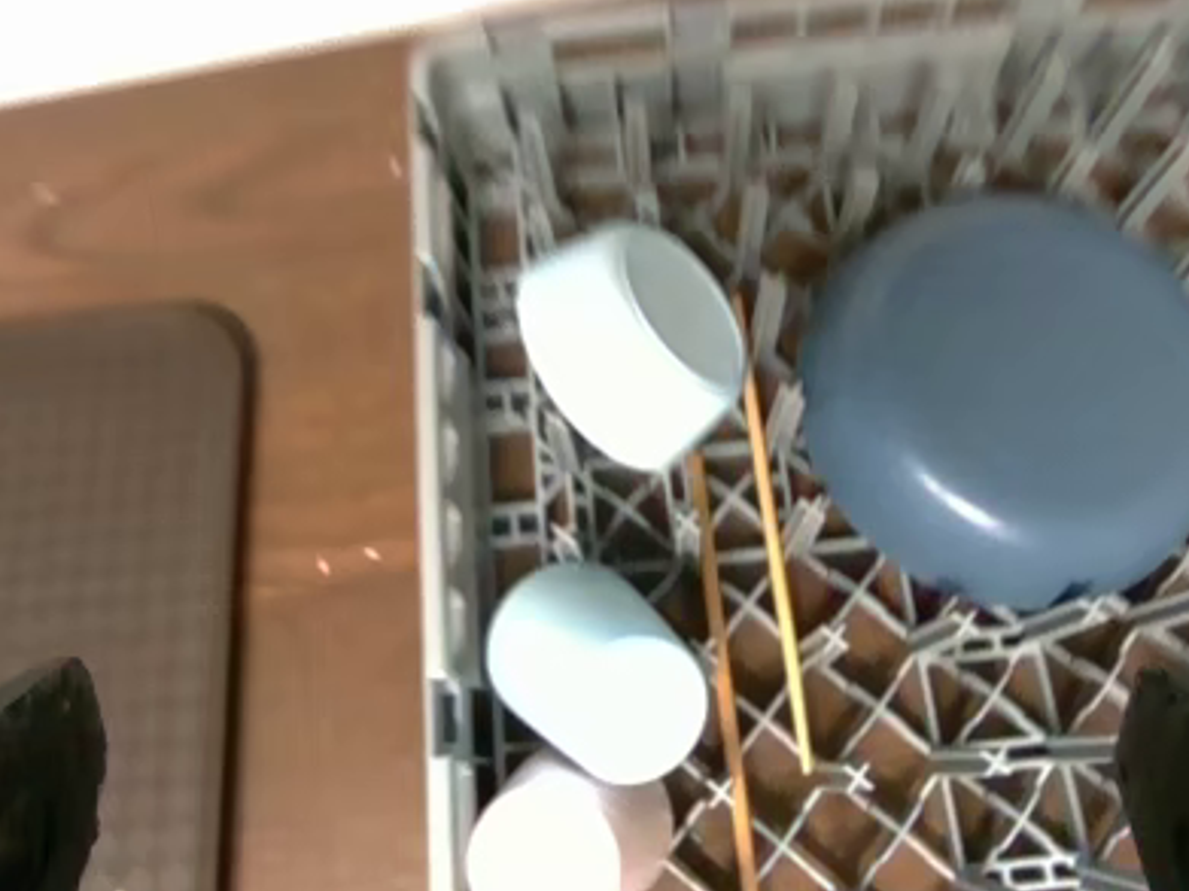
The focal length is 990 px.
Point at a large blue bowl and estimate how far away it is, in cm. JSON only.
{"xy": [1017, 390], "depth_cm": 41.8}
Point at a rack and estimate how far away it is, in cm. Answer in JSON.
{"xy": [445, 451], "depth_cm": 43.6}
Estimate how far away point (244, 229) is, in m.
0.590
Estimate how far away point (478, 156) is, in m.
0.578
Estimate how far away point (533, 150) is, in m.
0.571
